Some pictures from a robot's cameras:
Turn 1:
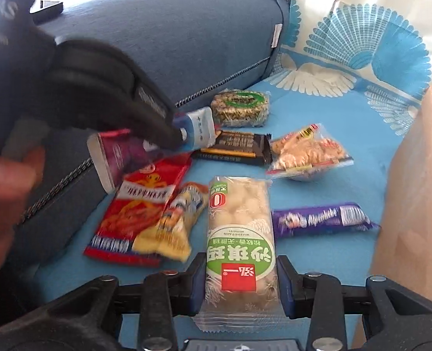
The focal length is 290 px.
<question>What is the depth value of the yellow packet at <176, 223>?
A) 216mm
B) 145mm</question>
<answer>A</answer>
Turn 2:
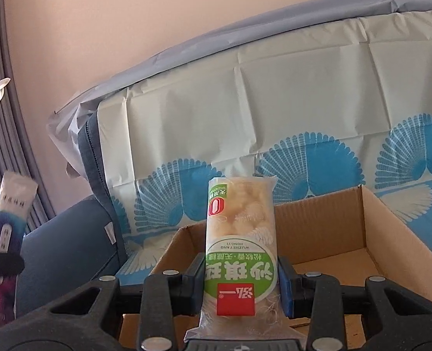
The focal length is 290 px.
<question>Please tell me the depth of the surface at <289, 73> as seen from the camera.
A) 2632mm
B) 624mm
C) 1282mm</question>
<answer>B</answer>
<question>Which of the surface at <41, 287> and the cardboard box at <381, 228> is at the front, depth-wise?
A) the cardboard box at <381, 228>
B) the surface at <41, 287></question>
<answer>A</answer>
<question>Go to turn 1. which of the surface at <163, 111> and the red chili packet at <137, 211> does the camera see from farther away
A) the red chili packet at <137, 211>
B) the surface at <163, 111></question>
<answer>A</answer>
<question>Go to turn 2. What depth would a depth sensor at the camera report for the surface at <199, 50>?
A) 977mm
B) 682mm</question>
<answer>B</answer>
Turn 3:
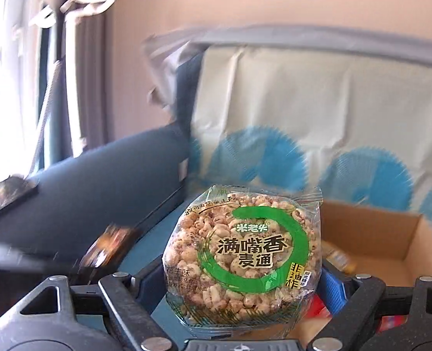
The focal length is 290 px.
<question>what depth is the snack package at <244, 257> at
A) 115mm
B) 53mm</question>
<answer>A</answer>
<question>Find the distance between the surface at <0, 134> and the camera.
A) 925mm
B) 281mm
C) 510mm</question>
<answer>A</answer>
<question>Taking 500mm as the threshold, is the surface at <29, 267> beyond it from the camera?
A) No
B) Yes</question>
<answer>A</answer>
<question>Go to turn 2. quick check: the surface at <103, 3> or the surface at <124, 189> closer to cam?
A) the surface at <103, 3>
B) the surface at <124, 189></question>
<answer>B</answer>
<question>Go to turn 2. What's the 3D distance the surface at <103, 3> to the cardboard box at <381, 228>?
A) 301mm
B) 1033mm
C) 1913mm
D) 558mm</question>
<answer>B</answer>
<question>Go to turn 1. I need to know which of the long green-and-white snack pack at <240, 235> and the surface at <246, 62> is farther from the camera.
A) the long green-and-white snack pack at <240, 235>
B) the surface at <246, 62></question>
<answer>B</answer>
